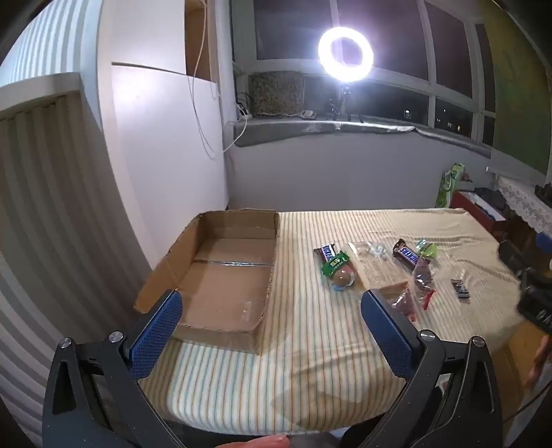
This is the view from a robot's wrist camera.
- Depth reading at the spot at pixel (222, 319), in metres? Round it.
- The z-distance from the camera to the spot at pixel (222, 319) is 0.27 metres.
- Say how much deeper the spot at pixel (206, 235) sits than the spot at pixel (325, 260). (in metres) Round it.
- The distance from the camera to the spot at pixel (206, 235) exceeds that to the spot at pixel (325, 260) by 0.09 metres.
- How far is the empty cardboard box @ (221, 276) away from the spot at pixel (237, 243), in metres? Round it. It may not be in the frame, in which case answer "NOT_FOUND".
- distance from the empty cardboard box @ (221, 276) to the spot at pixel (237, 243) is roughly 0.09 metres
